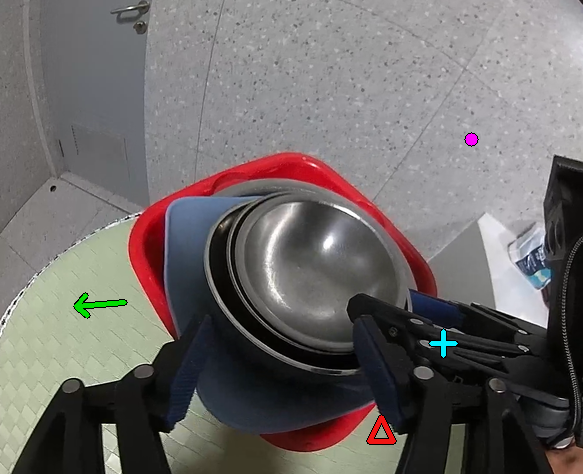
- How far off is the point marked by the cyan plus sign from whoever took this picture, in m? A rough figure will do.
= 0.10
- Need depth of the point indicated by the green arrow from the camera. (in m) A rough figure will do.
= 0.20
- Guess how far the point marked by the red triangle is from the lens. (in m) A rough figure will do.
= 0.22
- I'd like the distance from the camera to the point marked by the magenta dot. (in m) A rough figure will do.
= 0.60
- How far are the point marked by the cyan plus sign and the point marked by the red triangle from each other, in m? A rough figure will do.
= 0.19
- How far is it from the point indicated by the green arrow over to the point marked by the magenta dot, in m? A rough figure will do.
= 0.87
